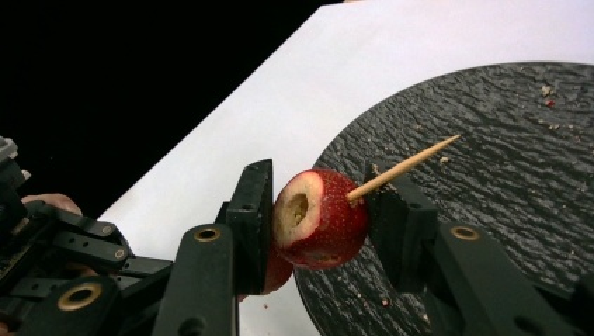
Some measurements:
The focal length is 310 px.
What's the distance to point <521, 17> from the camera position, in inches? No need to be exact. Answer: Approximately 10 in
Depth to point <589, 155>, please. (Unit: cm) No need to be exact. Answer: Approximately 15 cm
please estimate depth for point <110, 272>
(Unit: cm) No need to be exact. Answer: Approximately 18 cm
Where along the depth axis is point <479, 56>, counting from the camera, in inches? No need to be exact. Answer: Approximately 10 in
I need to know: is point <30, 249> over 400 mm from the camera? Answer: No
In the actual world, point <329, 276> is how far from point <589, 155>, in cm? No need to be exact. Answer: Approximately 15 cm
